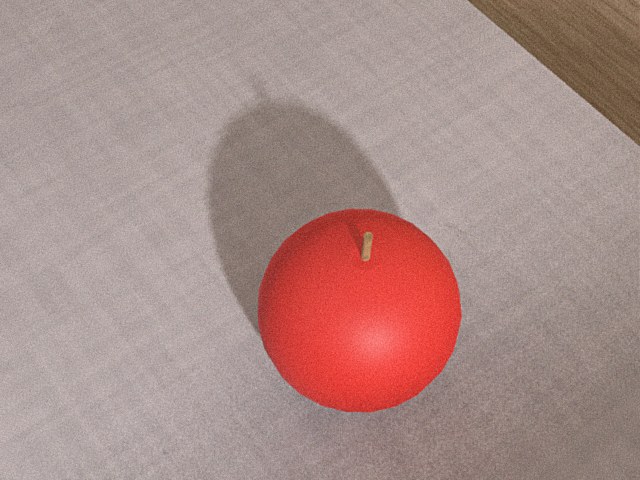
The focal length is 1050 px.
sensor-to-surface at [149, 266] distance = 35cm
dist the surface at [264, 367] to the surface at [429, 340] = 6cm
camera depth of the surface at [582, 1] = 66cm
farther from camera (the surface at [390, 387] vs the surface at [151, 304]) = the surface at [151, 304]
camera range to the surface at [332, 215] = 30cm
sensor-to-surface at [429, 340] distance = 29cm
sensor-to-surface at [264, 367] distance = 33cm
